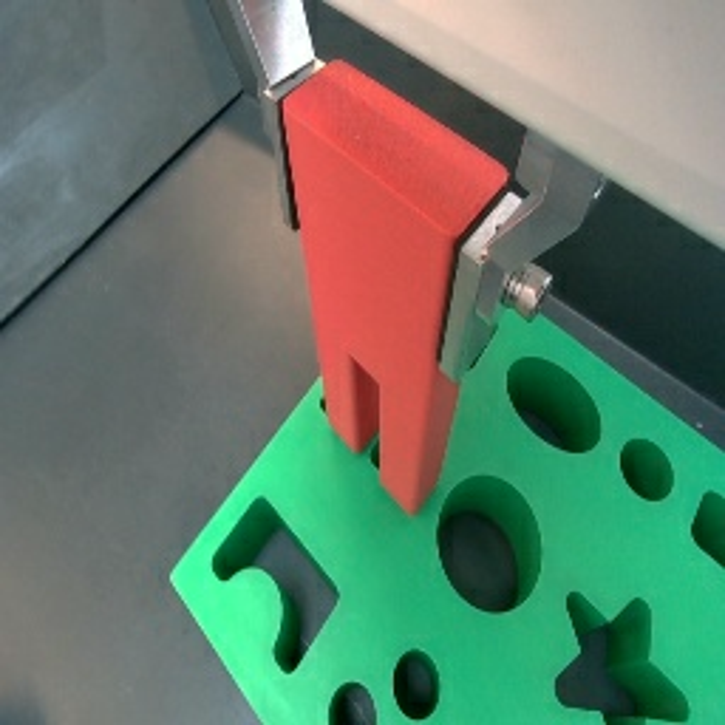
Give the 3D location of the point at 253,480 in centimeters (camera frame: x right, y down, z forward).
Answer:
(-5.6, 4.9, 24.7)

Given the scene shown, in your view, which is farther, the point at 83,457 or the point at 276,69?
the point at 83,457

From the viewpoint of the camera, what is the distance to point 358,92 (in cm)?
12.3

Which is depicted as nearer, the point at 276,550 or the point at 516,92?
the point at 516,92

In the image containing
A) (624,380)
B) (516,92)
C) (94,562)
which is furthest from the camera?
(94,562)

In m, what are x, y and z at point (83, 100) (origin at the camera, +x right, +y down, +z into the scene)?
(-0.240, -0.174, 0.388)

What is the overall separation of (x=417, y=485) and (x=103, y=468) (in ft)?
0.77

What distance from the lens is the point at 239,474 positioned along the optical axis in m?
0.30

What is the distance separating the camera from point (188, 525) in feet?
0.95

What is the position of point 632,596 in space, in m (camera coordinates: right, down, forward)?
(0.134, 0.084, 0.210)

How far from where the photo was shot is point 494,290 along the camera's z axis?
0.346 ft

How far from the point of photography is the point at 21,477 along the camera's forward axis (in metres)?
0.31

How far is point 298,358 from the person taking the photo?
334 millimetres

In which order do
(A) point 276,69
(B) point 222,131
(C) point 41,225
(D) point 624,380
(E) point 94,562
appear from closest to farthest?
(A) point 276,69, (D) point 624,380, (E) point 94,562, (C) point 41,225, (B) point 222,131

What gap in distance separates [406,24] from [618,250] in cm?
26.7

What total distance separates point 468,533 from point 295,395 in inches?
5.42

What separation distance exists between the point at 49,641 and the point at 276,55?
0.953 feet

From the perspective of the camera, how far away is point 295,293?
357mm

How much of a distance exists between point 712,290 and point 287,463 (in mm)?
268

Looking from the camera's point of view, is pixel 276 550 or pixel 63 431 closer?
pixel 276 550

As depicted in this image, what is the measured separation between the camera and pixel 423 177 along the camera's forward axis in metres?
0.11

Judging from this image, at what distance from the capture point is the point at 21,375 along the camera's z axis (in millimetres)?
344

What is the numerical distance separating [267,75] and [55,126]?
35.4 centimetres
